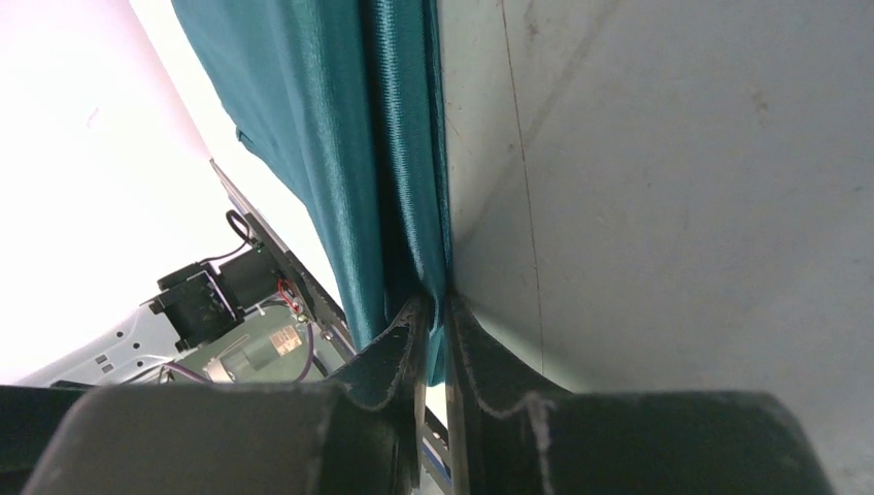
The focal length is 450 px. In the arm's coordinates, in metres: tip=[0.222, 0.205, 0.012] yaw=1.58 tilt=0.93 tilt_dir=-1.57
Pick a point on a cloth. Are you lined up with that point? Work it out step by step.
Cloth: pixel (323, 67)
Going straight down, the gripper lands at: (447, 290)
Error right in the image: about -0.024 m
Error up in the image: about 0.075 m
Image right, in the arm's axes = (cos(yaw), sin(yaw)) = (cos(1.58), sin(1.58)) = (-0.009, 1.000)
Image up, in the arm's axes = (-sin(yaw), cos(yaw)) = (-1.000, -0.009)
Move = error right * image right + error up * image up = -0.024 * (-0.009, 1.000) + 0.075 * (-1.000, -0.009) = (-0.075, -0.025) m
New position = tip + move = (0.222, 0.205) + (-0.075, -0.025) = (0.147, 0.180) m
Distance to move = sqrt((-0.075)^2 + (-0.025)^2) = 0.079 m
Lined up (within 0.02 m)? 0.079 >= 0.02, so no
